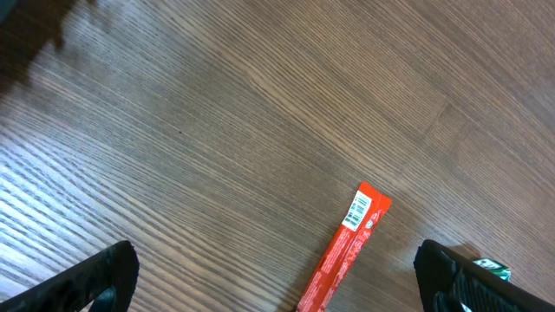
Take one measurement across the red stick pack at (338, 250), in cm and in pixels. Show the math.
Real size ≈ 2.7 cm
Edge pixels: (328, 245), (354, 259)
Apparent size = √((354 − 328)² + (259 − 245)²) = 30 px
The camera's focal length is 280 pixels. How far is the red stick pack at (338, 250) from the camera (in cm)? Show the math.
Depth = focal length × real size / apparent size = 280 × 2.7 / 30 = 25.2 cm
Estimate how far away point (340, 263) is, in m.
0.25
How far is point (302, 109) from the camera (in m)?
0.23
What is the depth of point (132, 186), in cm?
21.3
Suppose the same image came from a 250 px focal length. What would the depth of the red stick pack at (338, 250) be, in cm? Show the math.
Depth = focal length × real size / apparent size = 250 × 2.7 / 30 = 22.5 cm
